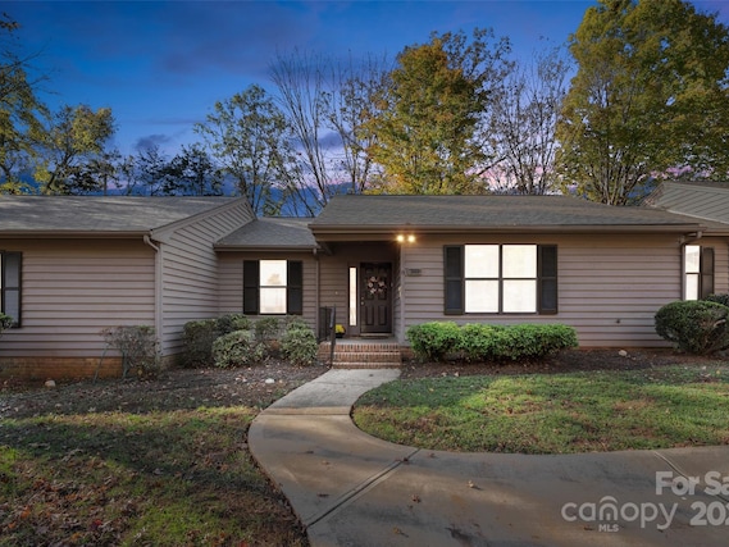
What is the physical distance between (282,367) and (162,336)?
2499mm

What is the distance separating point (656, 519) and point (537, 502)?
724 mm

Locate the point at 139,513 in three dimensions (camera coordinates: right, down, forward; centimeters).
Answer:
(-151, 160, 297)

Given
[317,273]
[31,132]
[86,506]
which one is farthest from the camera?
[31,132]

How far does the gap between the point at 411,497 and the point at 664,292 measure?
8926 mm

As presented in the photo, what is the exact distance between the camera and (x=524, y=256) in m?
9.36

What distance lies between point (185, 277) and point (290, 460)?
285 inches

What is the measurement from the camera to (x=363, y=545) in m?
2.51

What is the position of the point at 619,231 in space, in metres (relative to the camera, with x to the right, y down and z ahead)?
(5.36, -0.89, 8.98)

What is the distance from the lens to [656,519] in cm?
275

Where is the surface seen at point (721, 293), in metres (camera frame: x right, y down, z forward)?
(9.81, 0.56, 11.65)

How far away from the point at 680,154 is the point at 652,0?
20.6ft

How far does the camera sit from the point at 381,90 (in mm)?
20968

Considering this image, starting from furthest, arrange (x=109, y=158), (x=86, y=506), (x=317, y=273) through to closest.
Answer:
(x=109, y=158)
(x=317, y=273)
(x=86, y=506)

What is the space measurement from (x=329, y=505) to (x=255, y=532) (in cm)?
51

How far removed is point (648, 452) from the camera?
3725 millimetres

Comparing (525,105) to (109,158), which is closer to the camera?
(525,105)

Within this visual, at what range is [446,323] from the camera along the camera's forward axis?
27.0ft

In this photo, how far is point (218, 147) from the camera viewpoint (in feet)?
76.4

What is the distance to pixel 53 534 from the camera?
2.75 meters

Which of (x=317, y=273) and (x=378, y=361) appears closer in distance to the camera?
(x=378, y=361)

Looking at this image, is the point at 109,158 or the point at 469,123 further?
the point at 109,158

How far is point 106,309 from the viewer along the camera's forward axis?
8.92 m
